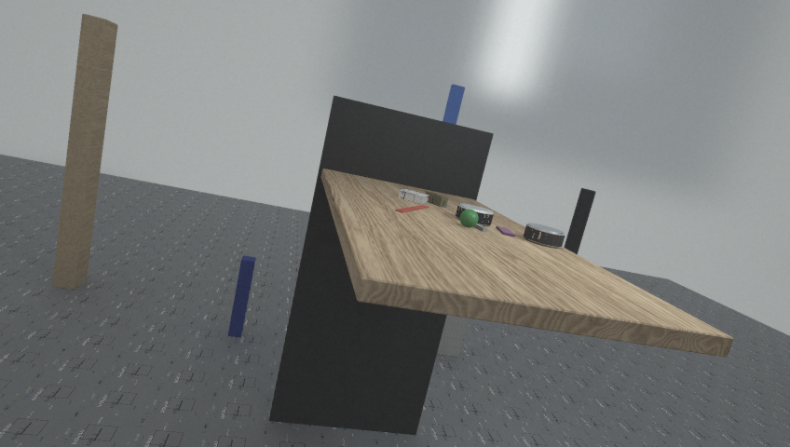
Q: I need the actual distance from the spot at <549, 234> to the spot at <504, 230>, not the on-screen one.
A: 0.105 meters
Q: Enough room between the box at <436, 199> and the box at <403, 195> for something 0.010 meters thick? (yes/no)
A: Yes
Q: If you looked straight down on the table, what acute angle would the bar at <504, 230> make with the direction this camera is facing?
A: 3°
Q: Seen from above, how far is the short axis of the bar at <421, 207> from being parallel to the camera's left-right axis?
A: 20°
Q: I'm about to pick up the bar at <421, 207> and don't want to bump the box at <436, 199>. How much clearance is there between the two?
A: 0.073 meters
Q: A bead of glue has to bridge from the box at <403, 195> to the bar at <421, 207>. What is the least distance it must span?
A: 0.031 meters
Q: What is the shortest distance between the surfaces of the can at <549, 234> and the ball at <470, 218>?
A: 0.111 meters
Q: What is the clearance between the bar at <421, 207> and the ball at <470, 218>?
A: 0.113 meters
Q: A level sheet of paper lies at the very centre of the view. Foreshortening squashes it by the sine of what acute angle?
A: 10°
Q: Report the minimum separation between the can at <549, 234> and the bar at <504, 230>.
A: 0.021 meters
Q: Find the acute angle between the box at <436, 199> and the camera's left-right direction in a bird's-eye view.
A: 55°
